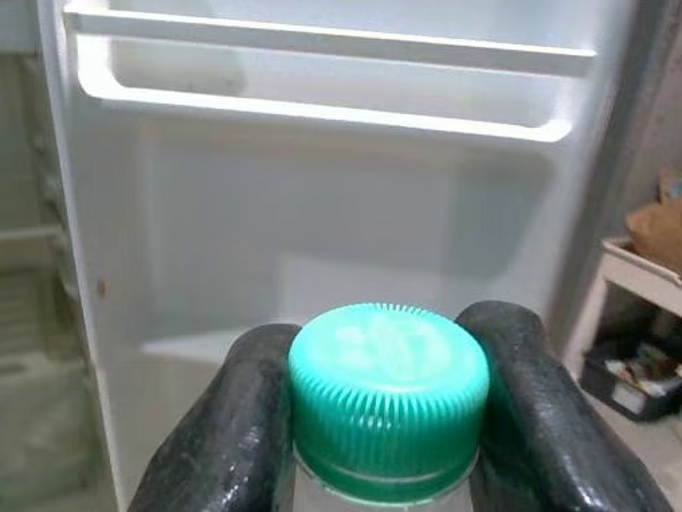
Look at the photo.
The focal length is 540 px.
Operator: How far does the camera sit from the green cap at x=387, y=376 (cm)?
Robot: 7 cm
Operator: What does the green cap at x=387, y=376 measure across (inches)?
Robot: 1 in
